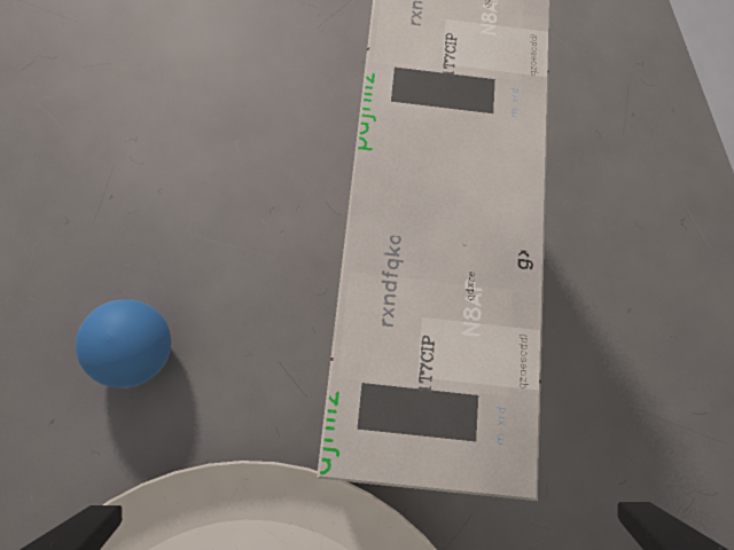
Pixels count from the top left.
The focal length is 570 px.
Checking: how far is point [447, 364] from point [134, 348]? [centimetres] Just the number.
15.4

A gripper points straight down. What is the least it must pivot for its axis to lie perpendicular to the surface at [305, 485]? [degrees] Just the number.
27

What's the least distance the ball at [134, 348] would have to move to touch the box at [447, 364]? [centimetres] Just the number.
8.1

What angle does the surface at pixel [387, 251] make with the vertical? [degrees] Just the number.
90

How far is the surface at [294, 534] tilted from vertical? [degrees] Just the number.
90

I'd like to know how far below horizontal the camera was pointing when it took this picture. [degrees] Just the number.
75

